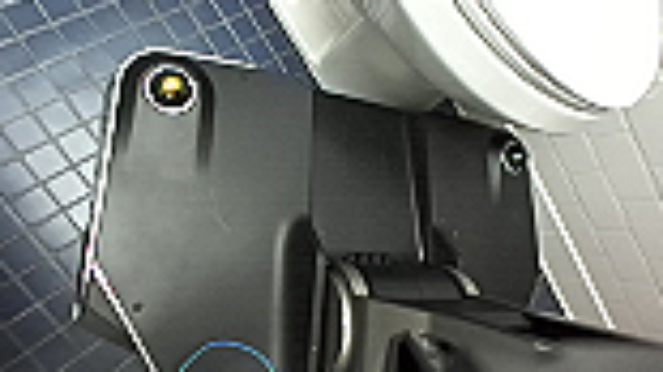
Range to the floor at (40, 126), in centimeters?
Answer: 62.0 centimeters
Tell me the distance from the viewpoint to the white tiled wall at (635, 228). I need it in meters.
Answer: 0.800 meters
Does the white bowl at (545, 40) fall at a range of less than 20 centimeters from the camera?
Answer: nope
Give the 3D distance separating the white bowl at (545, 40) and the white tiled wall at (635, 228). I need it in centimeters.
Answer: 61.1 centimeters
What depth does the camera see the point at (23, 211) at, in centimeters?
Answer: 59.9 centimeters
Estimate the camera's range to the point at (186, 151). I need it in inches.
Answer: 16.5 inches
